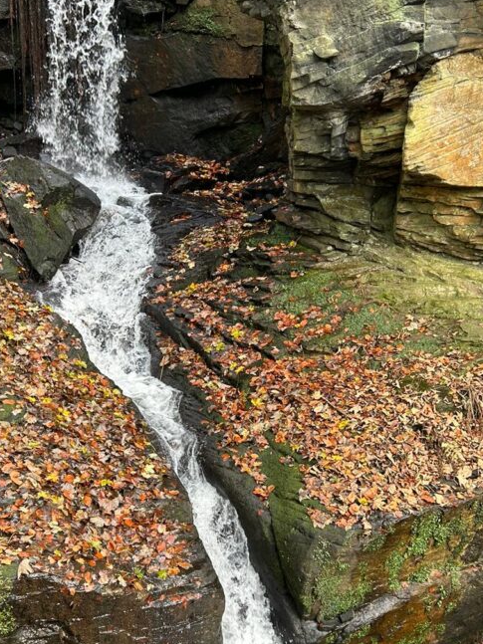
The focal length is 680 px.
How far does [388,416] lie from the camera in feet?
26.9

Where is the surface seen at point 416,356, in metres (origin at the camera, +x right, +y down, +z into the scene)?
(2.33, 0.47, 8.98)

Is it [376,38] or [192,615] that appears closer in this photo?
[192,615]

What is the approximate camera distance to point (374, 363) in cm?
907

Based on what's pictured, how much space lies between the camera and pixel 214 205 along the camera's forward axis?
14269 millimetres

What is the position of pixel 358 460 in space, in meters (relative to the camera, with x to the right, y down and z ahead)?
(1.36, 1.62, 7.78)

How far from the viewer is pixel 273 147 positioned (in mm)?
15504

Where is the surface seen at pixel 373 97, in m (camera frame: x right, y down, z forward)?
(1.85, -3.10, 9.79)

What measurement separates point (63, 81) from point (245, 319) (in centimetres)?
754

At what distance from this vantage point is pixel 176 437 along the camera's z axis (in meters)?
9.02

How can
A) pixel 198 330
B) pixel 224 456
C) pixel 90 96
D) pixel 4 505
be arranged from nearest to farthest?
pixel 4 505
pixel 224 456
pixel 198 330
pixel 90 96

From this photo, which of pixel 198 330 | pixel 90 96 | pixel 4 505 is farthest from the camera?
pixel 90 96

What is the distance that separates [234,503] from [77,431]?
6.83ft

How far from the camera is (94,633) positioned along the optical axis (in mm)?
6434

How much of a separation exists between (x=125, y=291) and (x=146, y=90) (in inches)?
227

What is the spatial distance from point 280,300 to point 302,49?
3.54 metres

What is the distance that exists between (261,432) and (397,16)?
5689 millimetres

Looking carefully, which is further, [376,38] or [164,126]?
[164,126]

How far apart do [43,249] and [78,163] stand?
379 centimetres

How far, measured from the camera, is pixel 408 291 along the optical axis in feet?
32.6

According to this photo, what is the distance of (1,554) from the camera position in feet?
20.6

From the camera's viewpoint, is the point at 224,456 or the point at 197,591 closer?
the point at 197,591

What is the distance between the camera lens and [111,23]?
15393 mm
